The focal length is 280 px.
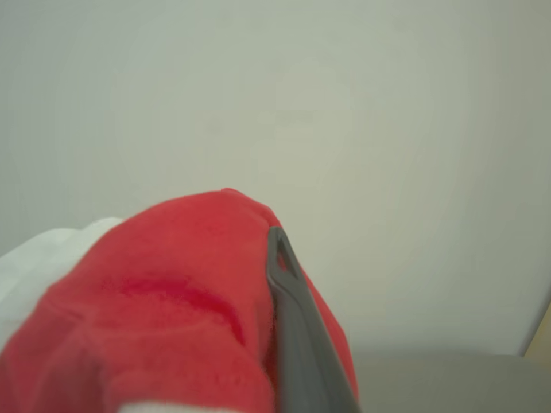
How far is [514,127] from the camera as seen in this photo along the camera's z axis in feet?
2.090

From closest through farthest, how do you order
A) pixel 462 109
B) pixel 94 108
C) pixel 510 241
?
pixel 94 108
pixel 462 109
pixel 510 241

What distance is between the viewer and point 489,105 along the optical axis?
24.17 inches

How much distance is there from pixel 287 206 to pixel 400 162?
0.269 m

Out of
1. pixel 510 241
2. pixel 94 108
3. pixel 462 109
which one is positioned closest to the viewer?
pixel 94 108

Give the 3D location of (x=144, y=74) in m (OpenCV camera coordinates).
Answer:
(-0.230, -0.231, 0.503)

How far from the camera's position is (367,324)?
2.304 feet

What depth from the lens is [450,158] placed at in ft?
2.094

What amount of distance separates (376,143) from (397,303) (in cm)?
41.5

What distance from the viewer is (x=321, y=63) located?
54.5 cm

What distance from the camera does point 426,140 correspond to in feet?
2.026

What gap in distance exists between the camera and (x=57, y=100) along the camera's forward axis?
48.5cm

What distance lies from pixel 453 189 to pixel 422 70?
27.9cm

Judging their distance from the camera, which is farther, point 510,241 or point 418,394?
point 510,241

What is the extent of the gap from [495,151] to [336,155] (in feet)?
1.288

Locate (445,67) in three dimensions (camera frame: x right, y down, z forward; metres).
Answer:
(0.352, -0.287, 0.585)

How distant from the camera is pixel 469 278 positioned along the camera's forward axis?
2.416ft

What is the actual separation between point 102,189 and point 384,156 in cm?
57.5

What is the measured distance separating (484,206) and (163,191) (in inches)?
29.91

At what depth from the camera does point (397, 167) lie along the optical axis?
624 mm

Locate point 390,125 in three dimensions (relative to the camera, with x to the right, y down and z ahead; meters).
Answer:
(0.241, -0.169, 0.598)

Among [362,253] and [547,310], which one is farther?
[547,310]

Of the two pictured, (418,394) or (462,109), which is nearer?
(418,394)
